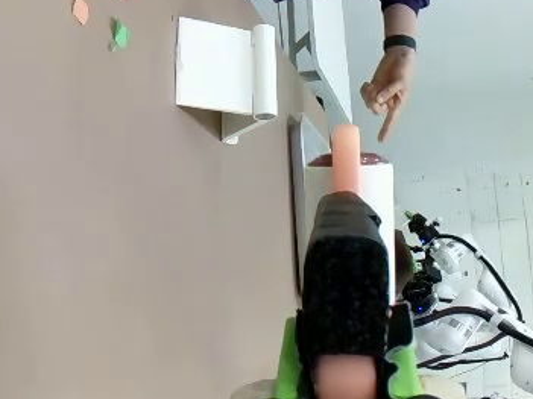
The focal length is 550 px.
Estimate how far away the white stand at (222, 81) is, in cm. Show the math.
Actual size ≈ 10.7 cm
Edge pixels: (176, 81), (275, 81)
Size in pixels = 275 − 176 = 99 px
Depth = focal length × actual size ÷ size in pixels = 550 × 10.7 ÷ 99 = 59.4 cm
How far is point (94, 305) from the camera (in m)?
0.377
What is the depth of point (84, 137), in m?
0.390
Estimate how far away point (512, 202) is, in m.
3.911
